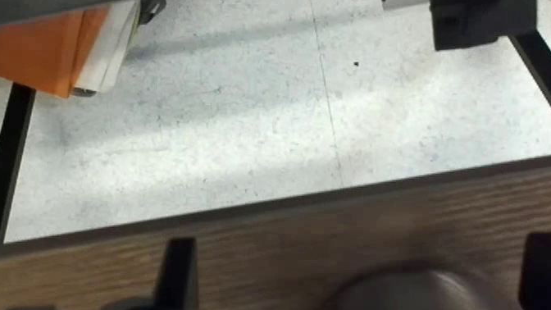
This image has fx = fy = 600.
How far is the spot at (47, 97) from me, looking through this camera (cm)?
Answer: 96.1 cm
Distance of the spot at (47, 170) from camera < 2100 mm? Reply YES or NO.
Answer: YES
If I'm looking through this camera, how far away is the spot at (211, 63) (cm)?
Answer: 95.8 cm
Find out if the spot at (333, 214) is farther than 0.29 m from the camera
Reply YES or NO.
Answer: NO
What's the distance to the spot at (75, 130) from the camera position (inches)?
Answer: 38.4 in
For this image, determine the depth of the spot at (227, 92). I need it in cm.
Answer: 96.8 cm
